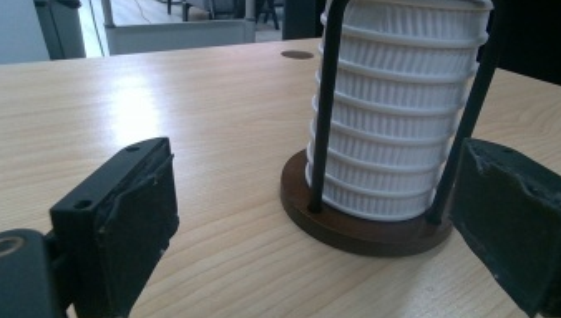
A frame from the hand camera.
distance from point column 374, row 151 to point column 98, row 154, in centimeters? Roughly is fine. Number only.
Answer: 19
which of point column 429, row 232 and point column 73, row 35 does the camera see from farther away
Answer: point column 73, row 35
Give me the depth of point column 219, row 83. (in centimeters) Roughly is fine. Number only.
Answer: 40
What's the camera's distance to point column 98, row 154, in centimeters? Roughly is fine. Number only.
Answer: 26
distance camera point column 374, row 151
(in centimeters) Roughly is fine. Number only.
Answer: 17
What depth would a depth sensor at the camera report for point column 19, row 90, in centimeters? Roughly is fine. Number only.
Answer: 35
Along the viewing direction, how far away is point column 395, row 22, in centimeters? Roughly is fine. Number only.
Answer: 14
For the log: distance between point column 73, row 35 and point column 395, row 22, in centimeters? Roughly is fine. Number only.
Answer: 247
